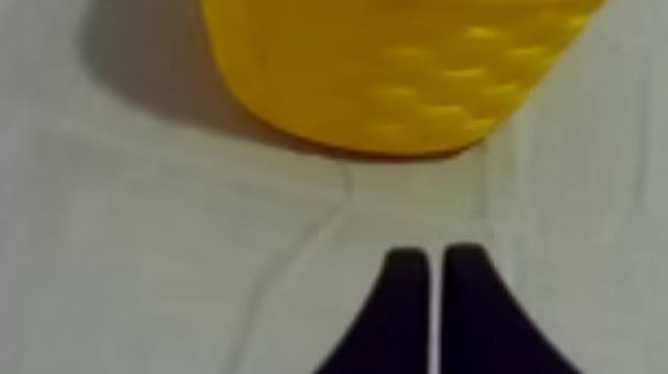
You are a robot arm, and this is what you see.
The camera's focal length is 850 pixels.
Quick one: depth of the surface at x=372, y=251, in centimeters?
around 35.4 cm
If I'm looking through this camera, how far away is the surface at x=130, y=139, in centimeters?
around 37.3 cm
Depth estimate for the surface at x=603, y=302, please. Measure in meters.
around 0.354 m
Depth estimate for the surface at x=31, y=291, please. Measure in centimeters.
around 31.1 cm
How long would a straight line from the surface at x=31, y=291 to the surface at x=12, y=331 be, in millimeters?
around 19 mm
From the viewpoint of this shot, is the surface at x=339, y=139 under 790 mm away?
yes
